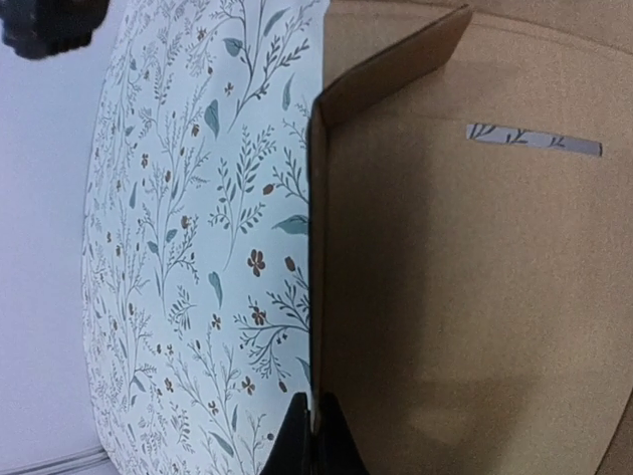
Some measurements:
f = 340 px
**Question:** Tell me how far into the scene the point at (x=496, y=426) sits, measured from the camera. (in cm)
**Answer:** 12.3 cm.

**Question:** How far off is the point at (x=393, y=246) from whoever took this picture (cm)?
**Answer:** 13.6 cm.

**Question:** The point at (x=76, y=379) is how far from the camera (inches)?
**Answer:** 20.3 in.

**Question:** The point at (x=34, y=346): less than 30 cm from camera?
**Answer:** No.

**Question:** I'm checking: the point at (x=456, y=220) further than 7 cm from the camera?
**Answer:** Yes.

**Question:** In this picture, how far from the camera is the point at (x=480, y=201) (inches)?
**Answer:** 4.9 in.

